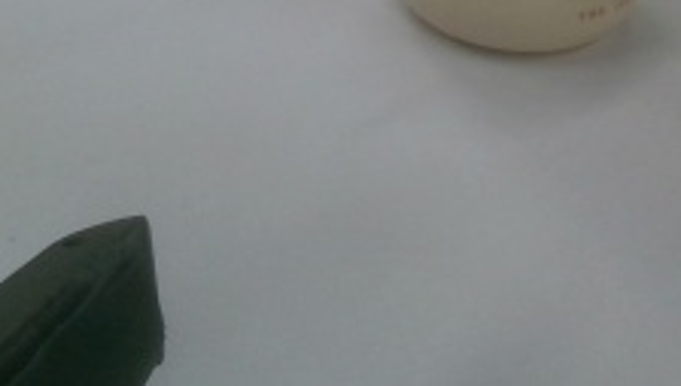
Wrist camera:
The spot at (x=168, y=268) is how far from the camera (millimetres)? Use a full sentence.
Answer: The depth of the spot at (x=168, y=268) is 189 mm.
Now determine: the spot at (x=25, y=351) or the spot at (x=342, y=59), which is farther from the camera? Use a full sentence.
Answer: When the spot at (x=25, y=351) and the spot at (x=342, y=59) are compared by camera distance, the farther is the spot at (x=342, y=59).
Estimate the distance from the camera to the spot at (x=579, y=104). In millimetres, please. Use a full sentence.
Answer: The depth of the spot at (x=579, y=104) is 235 mm.
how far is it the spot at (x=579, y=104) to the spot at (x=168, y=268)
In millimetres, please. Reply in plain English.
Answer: Straight-line distance, the spot at (x=579, y=104) to the spot at (x=168, y=268): 152 mm.
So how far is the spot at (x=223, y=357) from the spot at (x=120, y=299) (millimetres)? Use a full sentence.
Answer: The distance separating the spot at (x=223, y=357) and the spot at (x=120, y=299) is roughly 93 mm.
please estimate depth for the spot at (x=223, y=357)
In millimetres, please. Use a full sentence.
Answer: The estimated depth of the spot at (x=223, y=357) from the camera is 169 mm.
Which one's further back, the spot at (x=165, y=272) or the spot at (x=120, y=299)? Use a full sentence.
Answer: Looking at the spot at (x=165, y=272) and the spot at (x=120, y=299), the one further back is the spot at (x=165, y=272).
